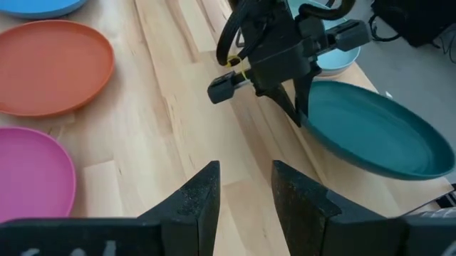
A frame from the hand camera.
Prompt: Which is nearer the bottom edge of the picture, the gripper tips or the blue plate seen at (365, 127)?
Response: The gripper tips

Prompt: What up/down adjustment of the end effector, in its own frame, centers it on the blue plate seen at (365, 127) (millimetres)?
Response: Down by 62 mm

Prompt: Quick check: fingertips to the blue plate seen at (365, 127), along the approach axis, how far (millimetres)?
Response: 228 mm

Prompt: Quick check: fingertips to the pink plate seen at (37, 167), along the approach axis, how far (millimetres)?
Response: 178 mm

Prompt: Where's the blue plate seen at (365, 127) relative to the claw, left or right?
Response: Right

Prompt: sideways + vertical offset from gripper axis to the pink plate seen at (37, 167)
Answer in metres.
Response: Left by 0.270 m and down by 0.102 m

